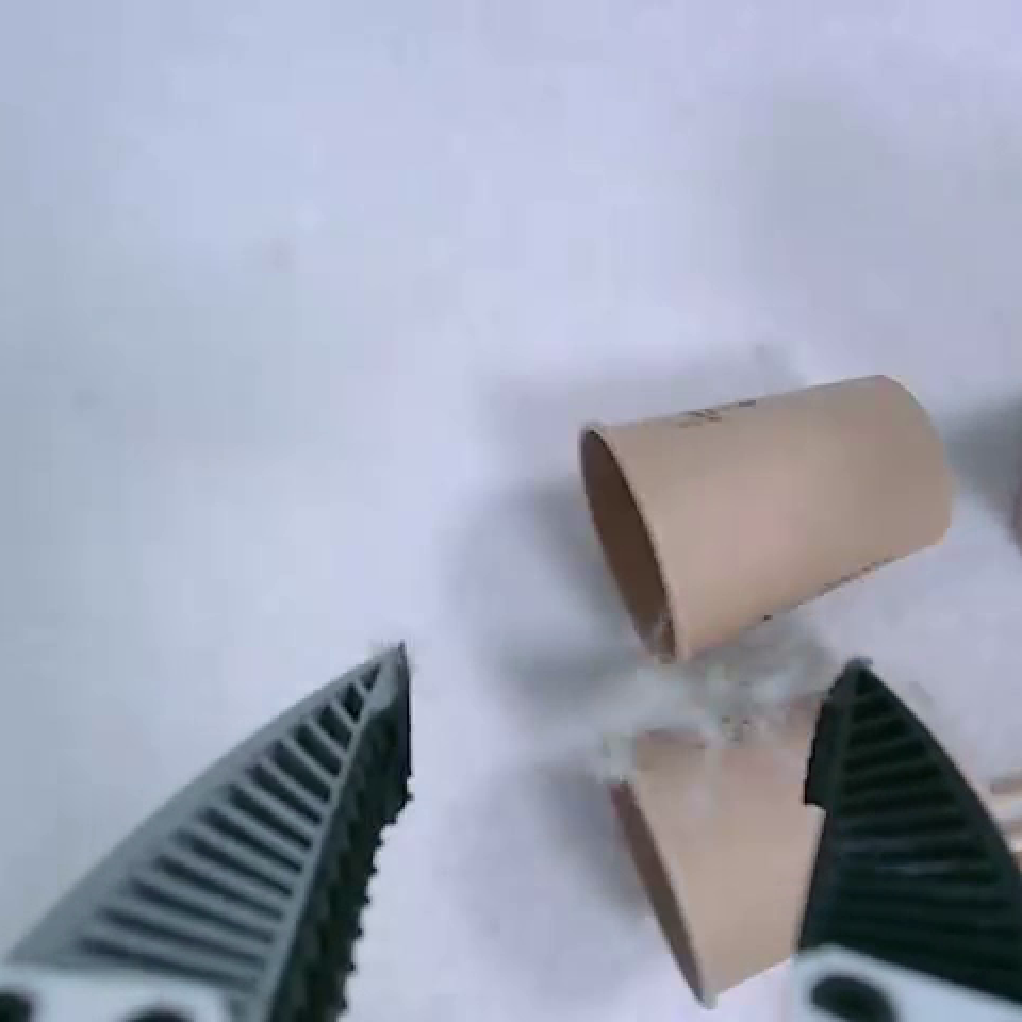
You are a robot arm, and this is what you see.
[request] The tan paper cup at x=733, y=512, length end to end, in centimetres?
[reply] 10.1cm.
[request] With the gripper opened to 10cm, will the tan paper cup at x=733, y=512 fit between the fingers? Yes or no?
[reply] Yes.
